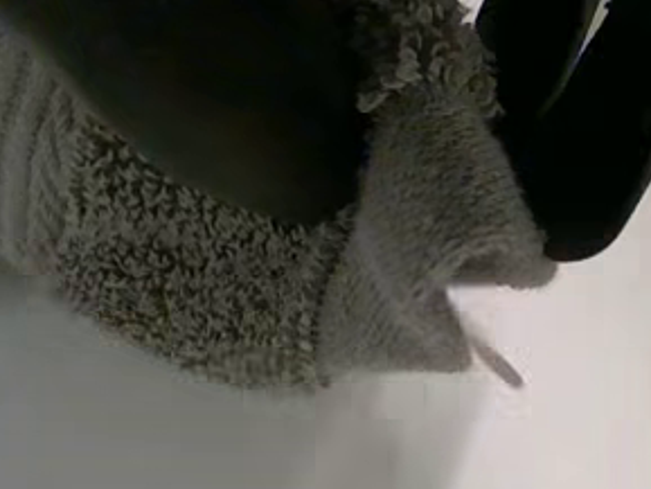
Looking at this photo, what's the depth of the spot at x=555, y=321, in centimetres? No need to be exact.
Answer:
That's 33 centimetres.
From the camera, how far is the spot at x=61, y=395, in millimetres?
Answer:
It's about 185 millimetres away.
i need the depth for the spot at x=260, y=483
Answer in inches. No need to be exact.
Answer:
That's 8 inches.
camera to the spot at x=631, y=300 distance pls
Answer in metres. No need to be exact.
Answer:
0.38 metres from the camera.
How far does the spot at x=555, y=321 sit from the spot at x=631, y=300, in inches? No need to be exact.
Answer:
Close to 3 inches.
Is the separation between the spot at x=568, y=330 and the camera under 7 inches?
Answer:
no
